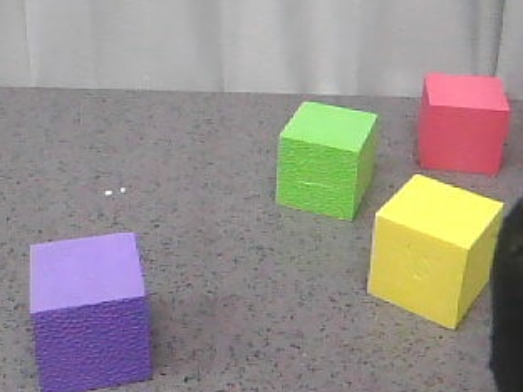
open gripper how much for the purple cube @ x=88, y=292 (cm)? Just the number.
6.0
